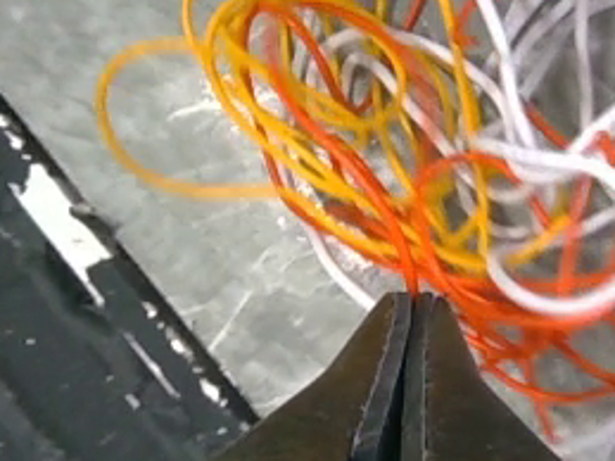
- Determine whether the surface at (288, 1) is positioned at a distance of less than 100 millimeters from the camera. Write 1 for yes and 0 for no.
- 0
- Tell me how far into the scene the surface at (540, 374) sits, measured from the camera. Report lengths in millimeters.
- 208 millimeters.
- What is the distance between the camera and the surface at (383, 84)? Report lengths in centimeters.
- 21.2 centimeters.
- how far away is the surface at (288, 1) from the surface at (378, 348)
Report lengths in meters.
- 0.108 meters.
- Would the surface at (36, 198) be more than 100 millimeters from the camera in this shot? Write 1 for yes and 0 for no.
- 1
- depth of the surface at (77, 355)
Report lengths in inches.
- 9.5 inches.
